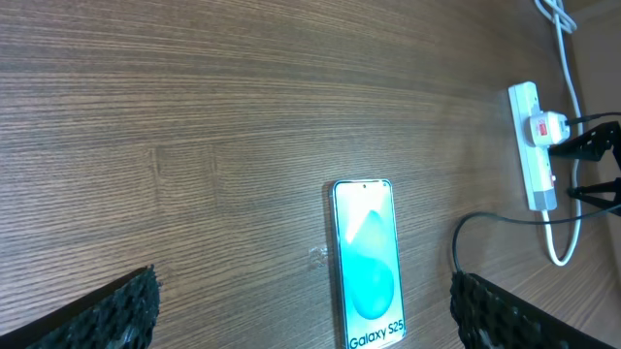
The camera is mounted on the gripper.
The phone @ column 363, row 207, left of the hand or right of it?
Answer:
Right.
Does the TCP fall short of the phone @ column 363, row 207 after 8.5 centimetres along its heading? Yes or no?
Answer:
Yes.
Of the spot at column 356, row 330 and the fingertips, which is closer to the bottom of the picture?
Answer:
The spot at column 356, row 330.
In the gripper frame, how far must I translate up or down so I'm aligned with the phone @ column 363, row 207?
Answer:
Down: 7.5 centimetres.
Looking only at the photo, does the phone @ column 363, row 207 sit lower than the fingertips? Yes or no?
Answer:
No.
